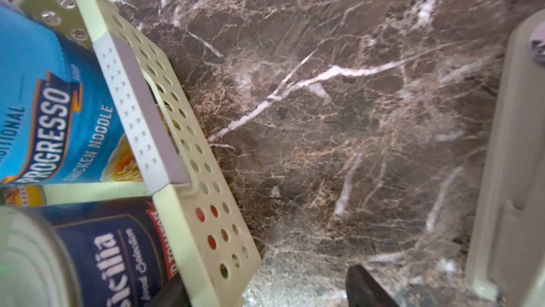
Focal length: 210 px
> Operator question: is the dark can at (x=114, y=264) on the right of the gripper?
No.
